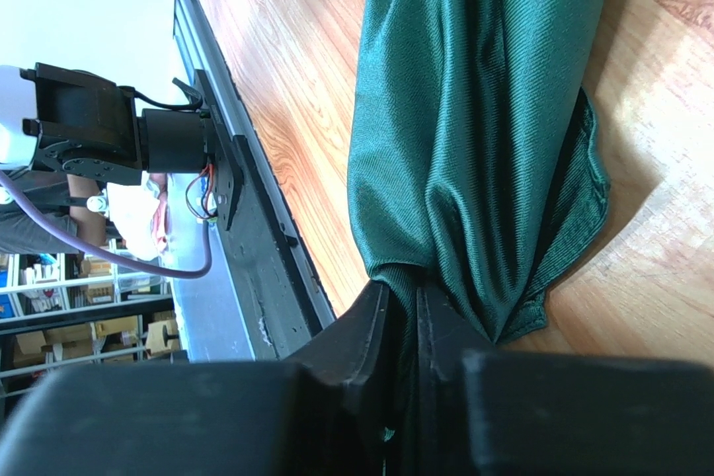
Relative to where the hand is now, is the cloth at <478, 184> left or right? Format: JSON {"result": "right"}
